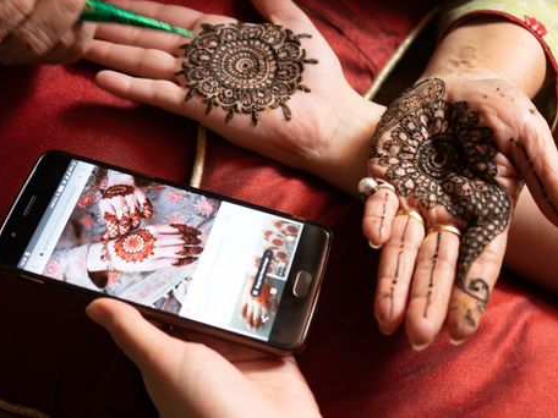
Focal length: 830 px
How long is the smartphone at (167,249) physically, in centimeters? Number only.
14.8
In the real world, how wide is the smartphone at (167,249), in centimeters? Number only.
6.3
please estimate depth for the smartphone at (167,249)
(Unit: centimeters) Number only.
38.7
